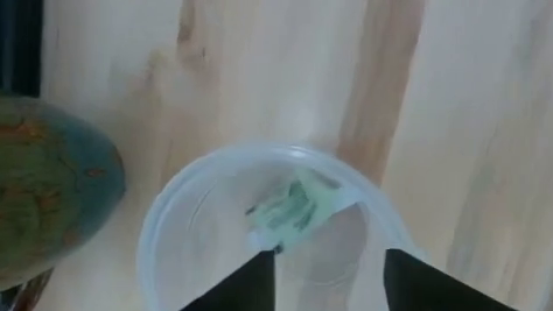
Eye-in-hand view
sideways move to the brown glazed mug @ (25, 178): left 123 mm
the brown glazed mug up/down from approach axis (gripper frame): up 12 mm
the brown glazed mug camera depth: 153 mm
